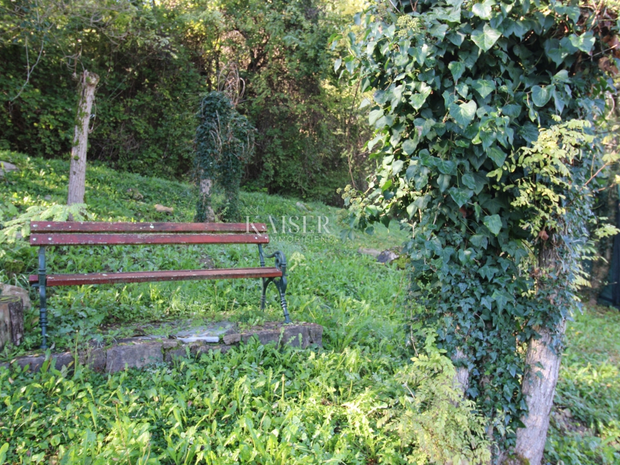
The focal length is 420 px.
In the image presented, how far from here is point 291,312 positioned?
13.2 ft

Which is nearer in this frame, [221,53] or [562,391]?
[562,391]

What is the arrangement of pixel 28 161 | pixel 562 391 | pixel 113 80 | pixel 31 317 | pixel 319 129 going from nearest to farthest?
pixel 31 317 → pixel 562 391 → pixel 28 161 → pixel 113 80 → pixel 319 129

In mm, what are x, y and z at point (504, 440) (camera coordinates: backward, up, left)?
(-2784, -1384, -1295)

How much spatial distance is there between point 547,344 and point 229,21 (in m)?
10.8

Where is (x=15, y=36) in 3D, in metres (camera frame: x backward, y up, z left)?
(-7.35, 3.49, 5.24)

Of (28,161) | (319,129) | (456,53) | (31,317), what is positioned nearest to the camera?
(456,53)

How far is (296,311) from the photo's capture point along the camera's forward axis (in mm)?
4112

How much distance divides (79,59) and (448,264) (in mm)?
9439

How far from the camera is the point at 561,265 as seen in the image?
2.72m

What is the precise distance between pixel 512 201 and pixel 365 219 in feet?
3.10

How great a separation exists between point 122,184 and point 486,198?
24.4 feet

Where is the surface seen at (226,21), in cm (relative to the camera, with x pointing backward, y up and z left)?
(-1084, 552, 217)

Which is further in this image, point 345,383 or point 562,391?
point 562,391

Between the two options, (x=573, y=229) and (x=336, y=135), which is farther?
(x=336, y=135)

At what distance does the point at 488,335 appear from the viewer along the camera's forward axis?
2.71 m

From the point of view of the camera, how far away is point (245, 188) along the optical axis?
12456 mm

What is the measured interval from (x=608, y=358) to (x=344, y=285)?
134 inches

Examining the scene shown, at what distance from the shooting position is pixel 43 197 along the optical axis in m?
6.11

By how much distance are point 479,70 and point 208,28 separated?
33.2 ft

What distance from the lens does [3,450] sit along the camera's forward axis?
1.95m

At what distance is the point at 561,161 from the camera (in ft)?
8.01

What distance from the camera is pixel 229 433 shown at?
2374 millimetres
